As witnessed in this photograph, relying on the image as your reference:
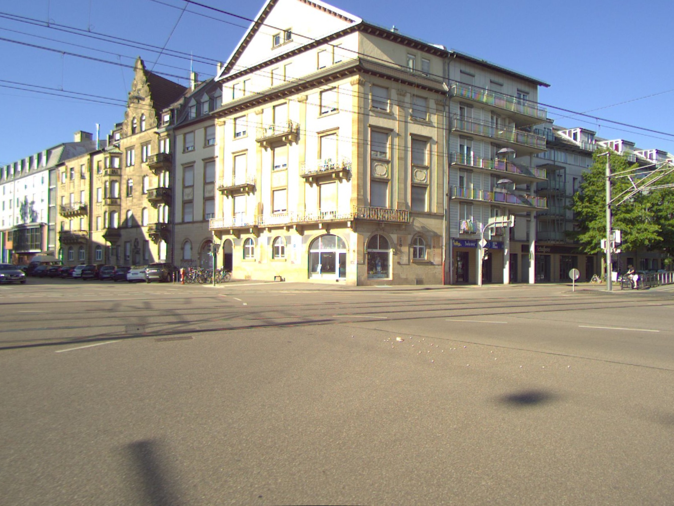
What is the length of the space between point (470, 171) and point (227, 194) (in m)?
22.1

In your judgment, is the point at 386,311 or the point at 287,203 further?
the point at 287,203

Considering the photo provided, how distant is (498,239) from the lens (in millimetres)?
40015

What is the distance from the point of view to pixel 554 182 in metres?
47.7

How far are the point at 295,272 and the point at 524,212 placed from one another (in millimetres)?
28374

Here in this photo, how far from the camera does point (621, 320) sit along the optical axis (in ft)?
33.0

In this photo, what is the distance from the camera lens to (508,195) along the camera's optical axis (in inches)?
1524

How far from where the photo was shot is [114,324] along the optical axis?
839 cm

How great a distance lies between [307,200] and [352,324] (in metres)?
24.8

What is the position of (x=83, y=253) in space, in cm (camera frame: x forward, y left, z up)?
(5432, 3384, -11)

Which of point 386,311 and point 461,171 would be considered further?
point 461,171

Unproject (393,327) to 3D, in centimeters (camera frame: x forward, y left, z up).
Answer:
(868, -117, -148)

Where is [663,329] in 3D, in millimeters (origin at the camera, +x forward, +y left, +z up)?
(8861, -6801, -1530)

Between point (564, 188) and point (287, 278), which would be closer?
point (287, 278)

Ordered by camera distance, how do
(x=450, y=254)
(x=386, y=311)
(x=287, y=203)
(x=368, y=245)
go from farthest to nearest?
(x=450, y=254) > (x=287, y=203) > (x=368, y=245) > (x=386, y=311)

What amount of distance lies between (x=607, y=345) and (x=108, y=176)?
54.7m

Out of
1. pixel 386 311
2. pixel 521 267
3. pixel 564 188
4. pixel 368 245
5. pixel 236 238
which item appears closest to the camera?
pixel 386 311

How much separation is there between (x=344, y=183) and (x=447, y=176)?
32.7 feet

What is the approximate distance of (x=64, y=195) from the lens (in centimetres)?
5765

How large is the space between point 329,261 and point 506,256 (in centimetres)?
2151

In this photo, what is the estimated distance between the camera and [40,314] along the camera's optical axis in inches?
385

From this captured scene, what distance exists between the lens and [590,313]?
11.4 meters

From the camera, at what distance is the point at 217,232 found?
128ft
